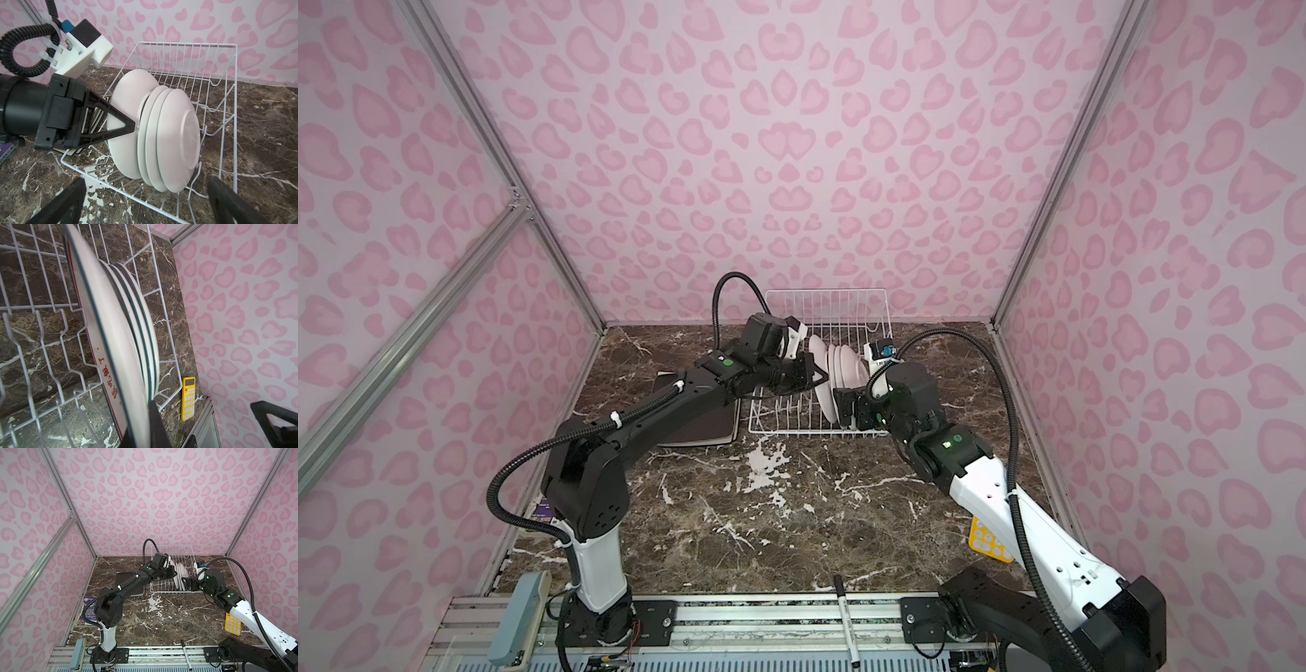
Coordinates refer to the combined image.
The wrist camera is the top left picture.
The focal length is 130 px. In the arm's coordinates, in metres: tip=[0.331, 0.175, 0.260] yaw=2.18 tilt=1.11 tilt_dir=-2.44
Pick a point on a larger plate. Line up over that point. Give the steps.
Larger plate: at (130, 100)
Where the gripper would land: (163, 202)
Error right in the picture ≈ -0.030 m
Error up in the picture ≈ 0.120 m
Picture right, in the arm's axes = (cos(yaw), sin(yaw)) = (cos(2.18), sin(2.18)) = (-0.572, 0.820)
Picture up, in the arm's axes = (-sin(yaw), cos(yaw)) = (-0.820, -0.572)
Move = error right * picture right + error up * picture up = -0.030 * (-0.572, 0.820) + 0.120 * (-0.820, -0.572) = (-0.081, -0.093) m
Goal = tip + move = (0.331, 0.175) + (-0.081, -0.093) = (0.250, 0.082) m
Distance to move = sqrt((-0.081)^2 + (-0.093)^2) = 0.123 m
Lined up before the move (within 0.02 m)? 0.123 >= 0.02, so no
